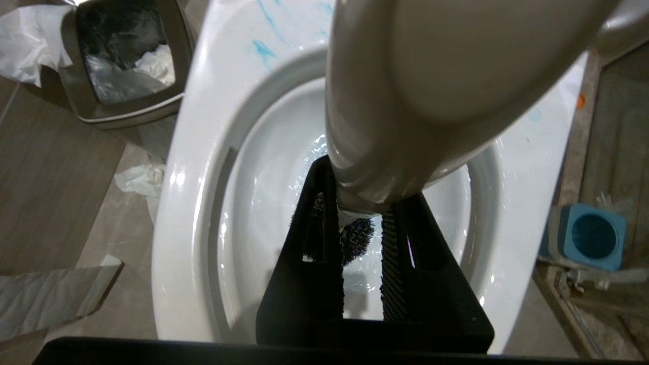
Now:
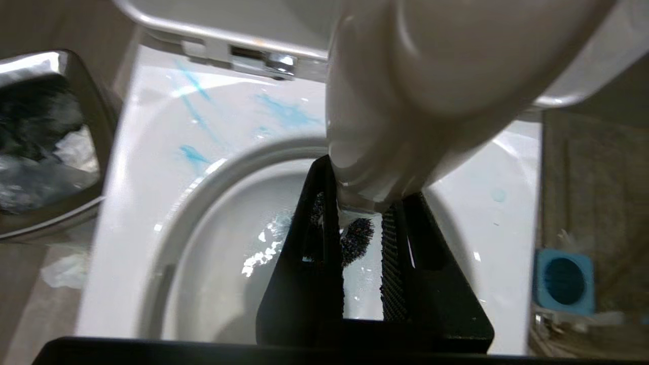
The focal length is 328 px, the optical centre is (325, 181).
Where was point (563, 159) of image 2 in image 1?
[615, 127]
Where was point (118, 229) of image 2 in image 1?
[199, 103]
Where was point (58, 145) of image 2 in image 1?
[136, 63]
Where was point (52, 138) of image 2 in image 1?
[132, 56]
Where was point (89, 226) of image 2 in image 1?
[162, 127]
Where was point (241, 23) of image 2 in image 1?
out of view
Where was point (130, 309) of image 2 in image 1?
[204, 166]
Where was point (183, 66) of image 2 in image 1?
out of view
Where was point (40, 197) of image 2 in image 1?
[125, 96]
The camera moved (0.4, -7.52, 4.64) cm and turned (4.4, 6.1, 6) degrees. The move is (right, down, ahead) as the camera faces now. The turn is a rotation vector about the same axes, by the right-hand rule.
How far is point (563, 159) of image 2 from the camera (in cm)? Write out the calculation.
Same point in image 1: (615, 127)
Lens distortion: small
With the camera's turn undone = (615, 127) rotated by (-4.4, -6.1, -6) degrees = (550, 130)
Disparity in y = 130 − 159 = -29 px
Pixels from centre = 130 − 181 = -51 px
Depth = (focal length × move down − pixels from centre × move ahead) / disparity = (328 × (-7.52) − (-51) × 4.64) / (-29) = (-2466.56 − (-236.64)) / (-29) = -2229.92 / (-29) = 76.9 cm
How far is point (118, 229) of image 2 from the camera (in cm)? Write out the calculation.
Same point in image 1: (199, 103)
Lens distortion: small
With the camera's turn undone = (199, 103) rotated by (-4.4, -6.1, -6) degrees = (153, 142)
Disparity in y = 142 − 229 = -87 px
Pixels from centre = 142 − 181 = -39 px
Depth = (focal length × move down − pixels from centre × move ahead) / disparity = (328 × (-7.52) − (-39) × 4.64) / (-87) = (-2466.56 − (-180.96)) / (-87) = -2285.6 / (-87) = 26.3 cm
